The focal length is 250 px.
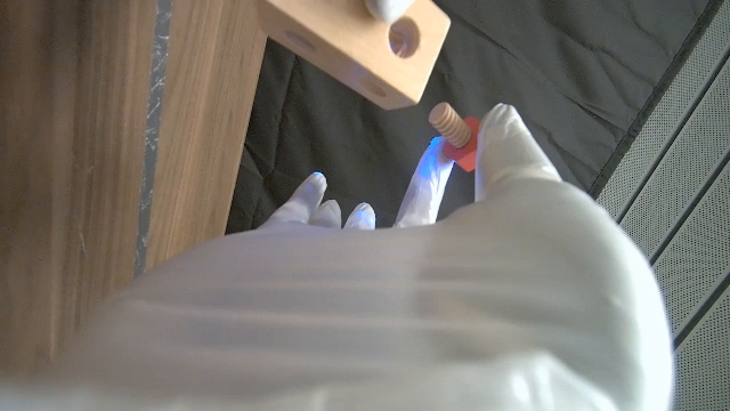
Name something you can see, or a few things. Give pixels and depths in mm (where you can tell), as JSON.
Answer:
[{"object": "screw", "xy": [455, 127]}, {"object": "block", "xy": [359, 45], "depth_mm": 86}]

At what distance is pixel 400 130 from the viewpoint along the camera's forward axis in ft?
1.716

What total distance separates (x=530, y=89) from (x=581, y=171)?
238 mm

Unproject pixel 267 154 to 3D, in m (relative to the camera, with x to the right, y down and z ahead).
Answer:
(-0.202, -0.109, 0.504)

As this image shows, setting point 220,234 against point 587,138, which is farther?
point 587,138

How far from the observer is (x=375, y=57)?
0.290ft

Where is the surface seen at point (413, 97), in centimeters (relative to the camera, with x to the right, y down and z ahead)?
(1.7, -4.0, 9.5)

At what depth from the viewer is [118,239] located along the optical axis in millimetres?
241

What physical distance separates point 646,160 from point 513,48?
45.54 inches

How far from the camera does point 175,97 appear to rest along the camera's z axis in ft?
0.844

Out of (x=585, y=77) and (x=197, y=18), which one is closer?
(x=197, y=18)

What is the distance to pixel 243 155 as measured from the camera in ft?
1.639

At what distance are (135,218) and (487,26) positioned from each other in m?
0.620

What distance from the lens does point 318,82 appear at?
0.474m

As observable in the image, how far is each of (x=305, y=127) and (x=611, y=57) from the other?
0.659 m

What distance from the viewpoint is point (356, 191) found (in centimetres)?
54.9

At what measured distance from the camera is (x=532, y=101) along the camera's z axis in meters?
0.545

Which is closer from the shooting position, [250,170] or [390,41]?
[390,41]
